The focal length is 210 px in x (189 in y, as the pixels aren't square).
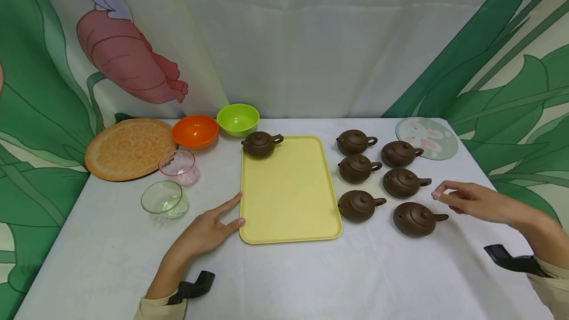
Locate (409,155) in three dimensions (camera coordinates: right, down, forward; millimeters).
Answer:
(323, -12, 525)

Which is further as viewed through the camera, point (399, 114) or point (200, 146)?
point (399, 114)

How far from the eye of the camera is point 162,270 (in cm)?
32.5

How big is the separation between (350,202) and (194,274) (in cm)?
33.2

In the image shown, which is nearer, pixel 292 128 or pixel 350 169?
pixel 350 169

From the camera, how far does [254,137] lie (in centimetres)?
51.2

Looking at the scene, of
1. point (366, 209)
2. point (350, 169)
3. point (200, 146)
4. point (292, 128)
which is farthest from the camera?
point (292, 128)

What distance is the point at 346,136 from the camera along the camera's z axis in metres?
0.535

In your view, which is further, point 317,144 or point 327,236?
point 317,144

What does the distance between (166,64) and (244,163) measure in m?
0.291

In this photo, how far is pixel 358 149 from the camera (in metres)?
0.538

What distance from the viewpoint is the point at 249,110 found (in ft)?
1.902

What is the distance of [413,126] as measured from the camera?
648mm

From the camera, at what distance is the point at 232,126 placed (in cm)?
59.2

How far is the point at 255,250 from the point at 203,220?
0.410 ft

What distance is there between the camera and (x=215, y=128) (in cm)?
55.1

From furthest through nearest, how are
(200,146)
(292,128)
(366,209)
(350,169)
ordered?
(292,128), (200,146), (350,169), (366,209)

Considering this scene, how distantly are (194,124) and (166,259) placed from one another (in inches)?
13.92

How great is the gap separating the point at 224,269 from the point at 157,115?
50.4cm

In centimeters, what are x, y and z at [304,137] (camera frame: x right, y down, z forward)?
(6.5, -7.3, 59.9)

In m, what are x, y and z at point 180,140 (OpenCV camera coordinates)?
(-0.262, -0.056, 0.537)

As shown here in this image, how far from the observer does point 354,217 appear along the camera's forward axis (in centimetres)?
45.0

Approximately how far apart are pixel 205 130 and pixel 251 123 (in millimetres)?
127
